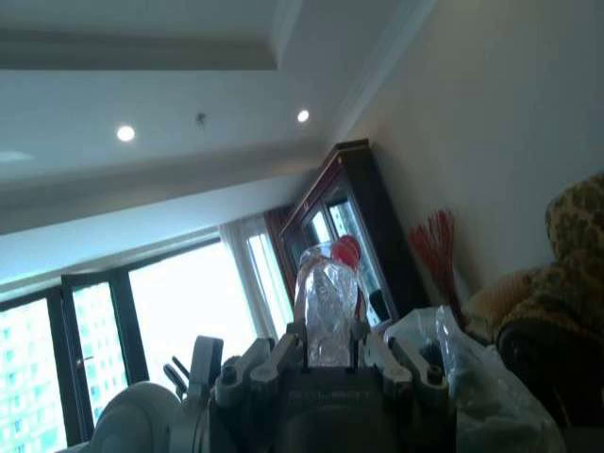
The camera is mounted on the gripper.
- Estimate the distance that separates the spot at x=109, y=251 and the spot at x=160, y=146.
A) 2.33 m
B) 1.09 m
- B) 1.09 m
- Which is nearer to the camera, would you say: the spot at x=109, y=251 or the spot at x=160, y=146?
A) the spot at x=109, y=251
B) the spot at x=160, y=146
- B) the spot at x=160, y=146
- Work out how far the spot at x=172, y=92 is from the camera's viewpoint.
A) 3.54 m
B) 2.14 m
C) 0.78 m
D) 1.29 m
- B) 2.14 m
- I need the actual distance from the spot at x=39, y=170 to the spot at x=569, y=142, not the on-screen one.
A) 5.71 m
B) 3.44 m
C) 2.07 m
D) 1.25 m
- B) 3.44 m
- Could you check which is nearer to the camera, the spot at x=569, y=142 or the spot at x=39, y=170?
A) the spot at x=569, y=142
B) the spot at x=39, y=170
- A) the spot at x=569, y=142
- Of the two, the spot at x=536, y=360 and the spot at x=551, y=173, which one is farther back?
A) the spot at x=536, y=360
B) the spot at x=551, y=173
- B) the spot at x=551, y=173
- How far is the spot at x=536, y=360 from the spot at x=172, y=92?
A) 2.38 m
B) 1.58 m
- A) 2.38 m
